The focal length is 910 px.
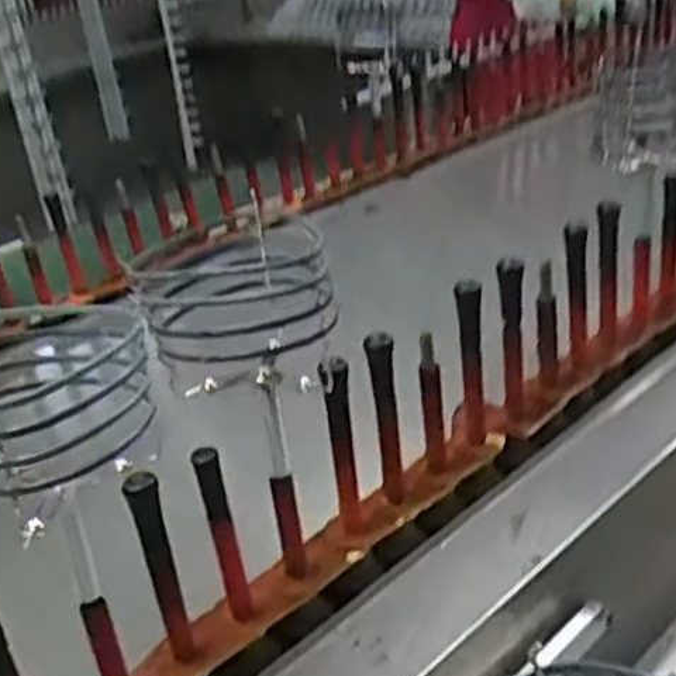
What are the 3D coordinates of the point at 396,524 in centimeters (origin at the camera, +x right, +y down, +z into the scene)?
(4.5, 14.4, 69.6)

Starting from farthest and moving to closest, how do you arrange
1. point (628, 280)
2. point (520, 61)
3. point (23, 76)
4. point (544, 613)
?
point (23, 76), point (520, 61), point (628, 280), point (544, 613)

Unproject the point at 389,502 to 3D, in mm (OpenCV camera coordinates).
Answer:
(40, 128, 706)

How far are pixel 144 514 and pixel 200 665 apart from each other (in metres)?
0.127

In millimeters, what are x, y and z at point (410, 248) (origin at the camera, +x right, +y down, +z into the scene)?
(124, -153, 1564)

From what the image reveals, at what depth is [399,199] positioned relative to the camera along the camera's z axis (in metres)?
1.530

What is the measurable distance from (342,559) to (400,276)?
3.157ft

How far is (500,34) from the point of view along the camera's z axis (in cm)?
236.7

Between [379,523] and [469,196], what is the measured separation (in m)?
0.959

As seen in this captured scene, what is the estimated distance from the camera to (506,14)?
2.615m

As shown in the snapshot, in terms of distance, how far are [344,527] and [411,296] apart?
92.9cm

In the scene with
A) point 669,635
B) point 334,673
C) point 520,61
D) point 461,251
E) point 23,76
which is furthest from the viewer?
point 23,76

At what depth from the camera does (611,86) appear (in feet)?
2.651

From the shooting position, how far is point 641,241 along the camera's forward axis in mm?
900

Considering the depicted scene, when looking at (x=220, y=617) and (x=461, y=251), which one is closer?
(x=220, y=617)

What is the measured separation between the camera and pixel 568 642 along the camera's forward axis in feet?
2.238

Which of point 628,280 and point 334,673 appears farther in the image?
point 628,280

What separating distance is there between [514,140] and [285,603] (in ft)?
3.978

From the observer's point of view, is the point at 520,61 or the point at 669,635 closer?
the point at 669,635

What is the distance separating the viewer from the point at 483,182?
1.594 metres

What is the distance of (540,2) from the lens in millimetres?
2266

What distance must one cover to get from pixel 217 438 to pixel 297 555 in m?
0.230

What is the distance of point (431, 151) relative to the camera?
1.597m
